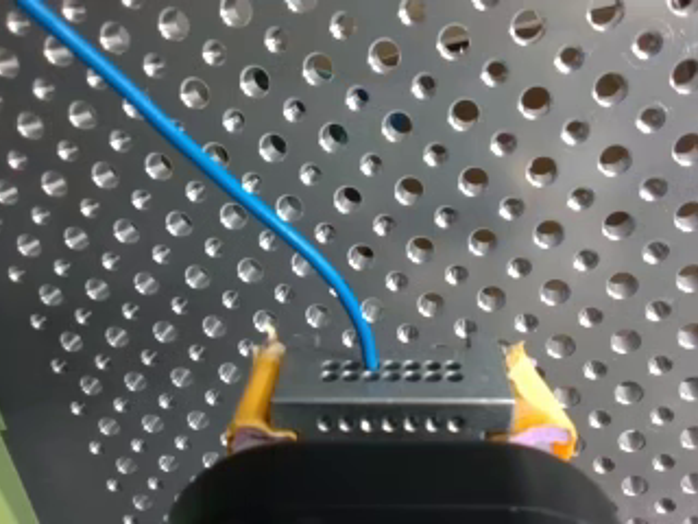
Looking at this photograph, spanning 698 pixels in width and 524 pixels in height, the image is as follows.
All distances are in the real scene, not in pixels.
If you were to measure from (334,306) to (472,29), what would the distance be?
0.326 ft

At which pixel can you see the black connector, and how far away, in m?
[393,490], 0.078 m

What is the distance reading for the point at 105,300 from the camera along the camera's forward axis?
246 mm

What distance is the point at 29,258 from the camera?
0.245 meters

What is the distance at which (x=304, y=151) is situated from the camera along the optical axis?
0.207m

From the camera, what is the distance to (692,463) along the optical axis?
223 mm

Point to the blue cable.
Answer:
(230, 180)

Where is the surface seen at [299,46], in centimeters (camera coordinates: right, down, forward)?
(-1.4, -6.2, 19.4)

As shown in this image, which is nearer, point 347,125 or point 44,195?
point 347,125

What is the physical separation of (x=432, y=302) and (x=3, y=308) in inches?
6.49

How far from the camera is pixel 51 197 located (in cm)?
23.3

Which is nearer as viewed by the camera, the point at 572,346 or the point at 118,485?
the point at 572,346

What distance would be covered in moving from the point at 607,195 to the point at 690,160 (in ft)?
0.079

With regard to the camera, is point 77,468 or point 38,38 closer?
point 38,38

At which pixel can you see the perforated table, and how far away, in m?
[620, 219], 0.202 m

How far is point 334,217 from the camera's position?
0.700ft

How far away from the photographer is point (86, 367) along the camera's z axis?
0.262m

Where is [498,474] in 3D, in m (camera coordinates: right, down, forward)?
(0.019, 0.026, 0.080)

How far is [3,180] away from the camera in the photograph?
0.235 meters
